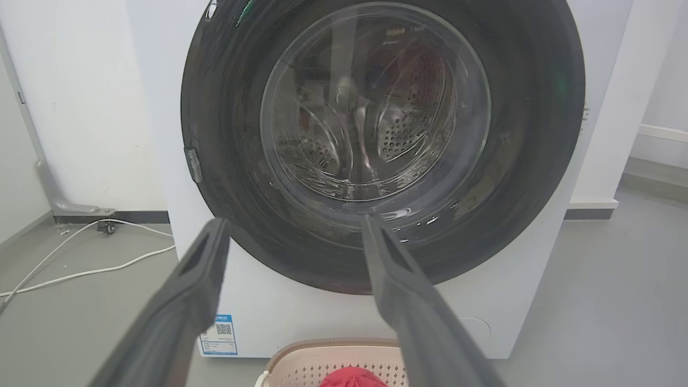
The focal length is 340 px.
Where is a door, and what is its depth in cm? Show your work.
Pixel: (218, 102)
Edges: (182, 130), (579, 130)
Size in the image = 579 - 182 = 397 px
True size ≈ 48.6 cm
Distance from the camera = focal length × true size / size in the image = 340 × 48.6 / 397 = 41.6 cm
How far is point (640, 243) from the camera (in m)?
1.016
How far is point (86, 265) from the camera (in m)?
0.994
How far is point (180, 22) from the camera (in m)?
0.398
